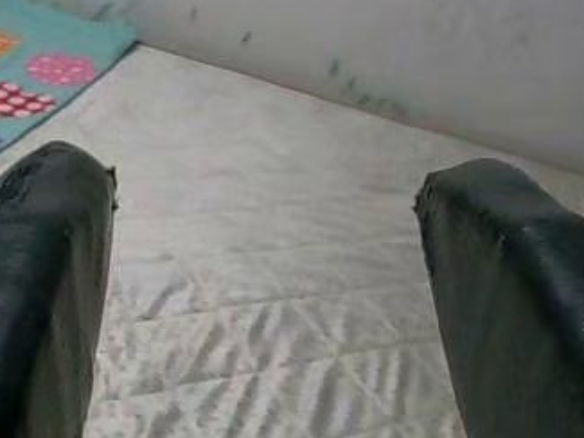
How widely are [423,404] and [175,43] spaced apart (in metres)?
0.913

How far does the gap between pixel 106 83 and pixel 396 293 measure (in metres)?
0.606

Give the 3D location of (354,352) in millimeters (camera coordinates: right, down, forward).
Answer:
(62, 136, 775)

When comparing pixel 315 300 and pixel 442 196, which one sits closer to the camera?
pixel 442 196

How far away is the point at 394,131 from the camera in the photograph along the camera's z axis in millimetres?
1293

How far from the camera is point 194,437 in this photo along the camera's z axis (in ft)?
2.063

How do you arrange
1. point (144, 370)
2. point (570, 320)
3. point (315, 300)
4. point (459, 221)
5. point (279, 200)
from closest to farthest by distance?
point (570, 320), point (459, 221), point (144, 370), point (315, 300), point (279, 200)

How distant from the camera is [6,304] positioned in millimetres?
61

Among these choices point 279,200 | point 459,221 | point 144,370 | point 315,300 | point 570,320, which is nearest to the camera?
point 570,320

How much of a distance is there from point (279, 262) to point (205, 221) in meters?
0.109

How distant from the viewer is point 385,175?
1140mm

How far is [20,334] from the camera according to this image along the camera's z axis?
0.059 meters

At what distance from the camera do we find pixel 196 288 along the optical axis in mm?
793

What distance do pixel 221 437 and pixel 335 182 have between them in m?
0.520

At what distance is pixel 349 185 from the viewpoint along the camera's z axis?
1.082 m

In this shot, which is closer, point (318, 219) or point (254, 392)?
point (254, 392)

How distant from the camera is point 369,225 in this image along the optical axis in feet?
3.284

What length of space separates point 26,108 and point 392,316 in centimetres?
60.3

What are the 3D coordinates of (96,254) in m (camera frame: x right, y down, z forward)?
(-0.023, 0.004, 0.085)

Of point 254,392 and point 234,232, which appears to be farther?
point 234,232

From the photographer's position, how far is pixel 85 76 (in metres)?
1.173

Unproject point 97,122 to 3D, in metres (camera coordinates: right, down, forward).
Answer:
(-0.290, -0.142, 1.055)

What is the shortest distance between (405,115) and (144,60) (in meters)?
0.491
